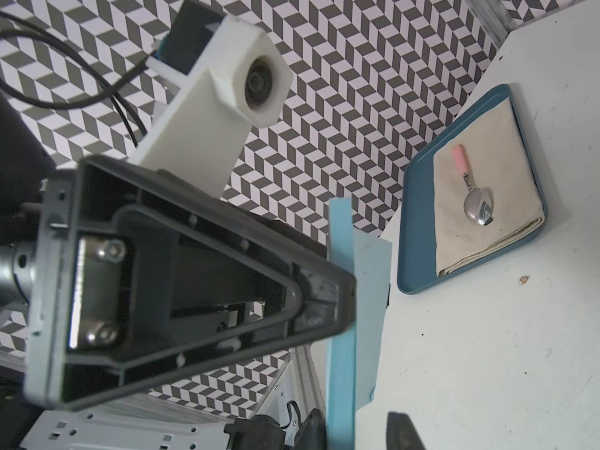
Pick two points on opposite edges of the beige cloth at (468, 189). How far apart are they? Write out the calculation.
True size ~ 13.4 cm
Edges: (434, 200), (530, 170)
Size in pixels = sqrt((530 - 434)**2 + (200 - 170)**2) = 101 px
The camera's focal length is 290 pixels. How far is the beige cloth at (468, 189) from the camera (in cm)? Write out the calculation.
Distance = focal length * true size / size in pixels = 290 * 13.4 / 101 = 38.5 cm
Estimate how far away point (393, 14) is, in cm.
51.3
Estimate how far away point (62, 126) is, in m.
0.448
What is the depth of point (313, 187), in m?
0.581
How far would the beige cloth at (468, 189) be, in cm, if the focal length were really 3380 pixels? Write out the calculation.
Distance = focal length * true size / size in pixels = 3380 * 13.4 / 101 = 448.4 cm
